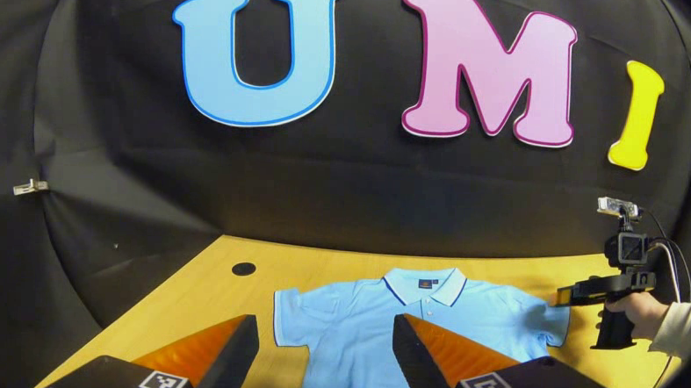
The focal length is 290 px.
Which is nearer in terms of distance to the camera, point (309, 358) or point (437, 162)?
point (309, 358)

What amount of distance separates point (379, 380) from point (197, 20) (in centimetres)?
72.8

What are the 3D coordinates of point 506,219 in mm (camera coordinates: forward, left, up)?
(522, -334, -59)

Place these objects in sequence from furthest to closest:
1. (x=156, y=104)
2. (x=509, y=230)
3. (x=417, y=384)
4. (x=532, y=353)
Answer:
(x=509, y=230) → (x=156, y=104) → (x=532, y=353) → (x=417, y=384)

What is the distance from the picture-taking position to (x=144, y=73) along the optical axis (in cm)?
42.5

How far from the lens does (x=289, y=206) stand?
0.575 m

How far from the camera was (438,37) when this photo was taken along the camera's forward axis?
371 mm

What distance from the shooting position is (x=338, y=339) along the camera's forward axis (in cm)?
39.2

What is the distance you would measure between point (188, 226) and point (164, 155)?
0.716 ft

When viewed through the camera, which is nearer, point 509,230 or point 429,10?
point 429,10

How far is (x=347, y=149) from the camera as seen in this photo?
483 millimetres

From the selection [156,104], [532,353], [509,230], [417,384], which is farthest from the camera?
[509,230]

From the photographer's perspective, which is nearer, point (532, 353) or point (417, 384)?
point (417, 384)

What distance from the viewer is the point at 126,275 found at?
1.813 ft

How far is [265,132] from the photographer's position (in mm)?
479

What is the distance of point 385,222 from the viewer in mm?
568

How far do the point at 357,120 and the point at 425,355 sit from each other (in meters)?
0.412

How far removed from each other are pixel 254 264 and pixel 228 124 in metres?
0.337

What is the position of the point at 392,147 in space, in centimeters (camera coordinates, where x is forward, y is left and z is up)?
(47.2, -8.0, 8.8)

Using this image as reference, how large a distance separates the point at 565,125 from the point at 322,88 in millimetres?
457

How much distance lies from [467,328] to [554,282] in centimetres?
28.0

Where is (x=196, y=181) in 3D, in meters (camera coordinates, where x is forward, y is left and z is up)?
(0.557, 0.324, 0.031)

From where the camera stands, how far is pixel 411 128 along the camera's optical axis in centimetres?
44.4
